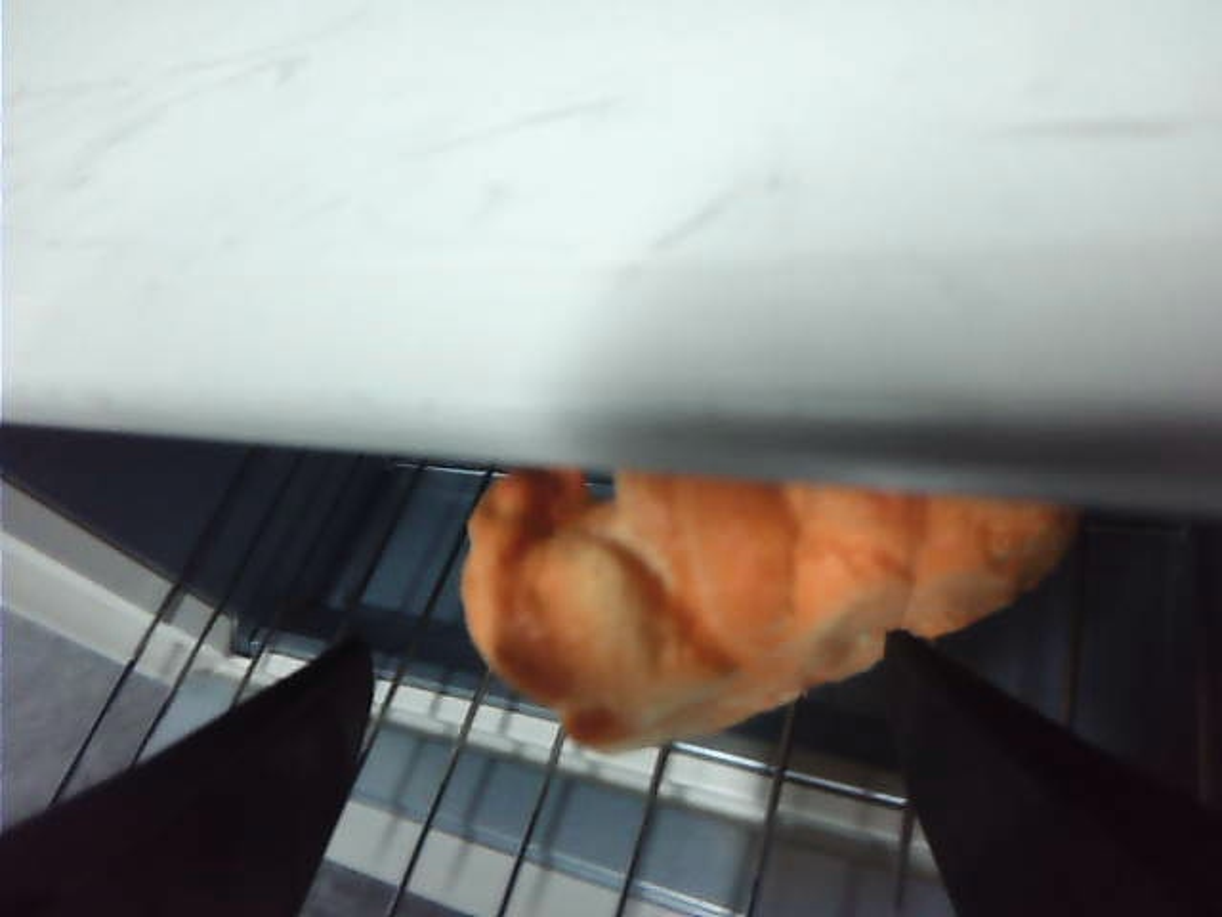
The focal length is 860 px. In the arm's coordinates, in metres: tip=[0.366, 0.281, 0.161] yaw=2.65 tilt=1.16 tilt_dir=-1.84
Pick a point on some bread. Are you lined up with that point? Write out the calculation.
Bread: at (745, 591)
Where the gripper would land if lowered straight down: (633, 662)
Offset right in the picture ~ 0.014 m
Offset up in the picture ~ 0.014 m
Picture right, in the arm's axes = (cos(yaw), sin(yaw)) = (cos(2.65), sin(2.65)) = (-0.882, 0.472)
Picture up, in the arm's axes = (-sin(yaw), cos(yaw)) = (-0.472, -0.882)
Move = offset right * picture right + offset up * picture up = 0.014 * (-0.882, 0.472) + 0.014 * (-0.472, -0.882) = (-0.019, -0.006) m
New position = tip + move = (0.366, 0.281) + (-0.019, -0.006) = (0.347, 0.275) m
Length of the move = sqrt((-0.019)**2 + (-0.006)**2) = 0.01992 m
Lined up (within 0.02 m)? 0.01992 < 0.02, so yes
